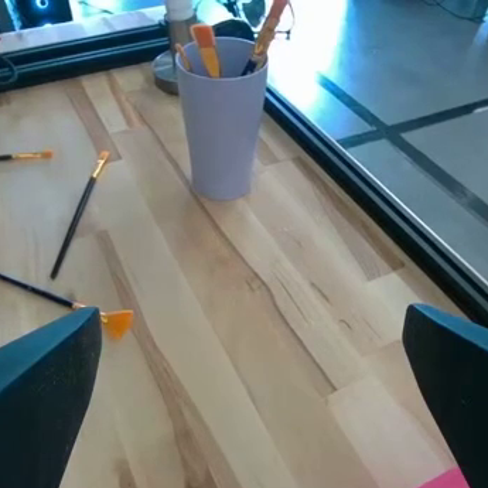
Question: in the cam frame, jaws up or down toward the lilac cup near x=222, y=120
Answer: up

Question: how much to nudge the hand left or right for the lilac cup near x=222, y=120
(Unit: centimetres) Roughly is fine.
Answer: left by 1 centimeter

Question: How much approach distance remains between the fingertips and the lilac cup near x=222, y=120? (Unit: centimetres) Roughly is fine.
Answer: ~30 centimeters

